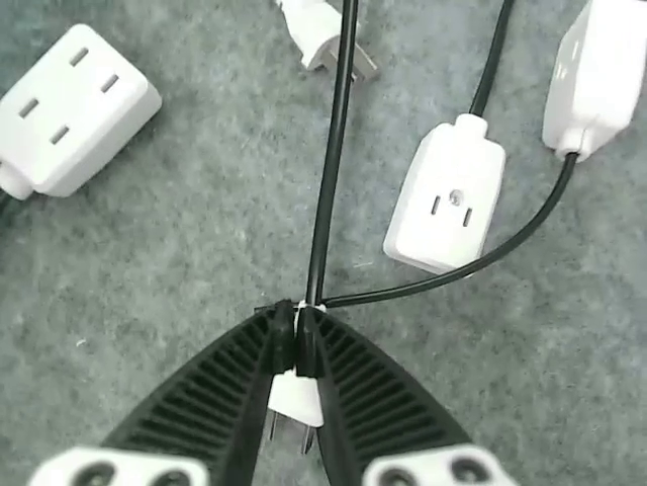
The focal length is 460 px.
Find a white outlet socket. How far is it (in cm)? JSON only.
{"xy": [445, 208], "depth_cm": 15.5}
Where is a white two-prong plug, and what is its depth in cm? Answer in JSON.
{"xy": [295, 398], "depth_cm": 13.7}
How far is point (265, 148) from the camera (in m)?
0.170
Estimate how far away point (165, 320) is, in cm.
16.5
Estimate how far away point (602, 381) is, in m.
0.182
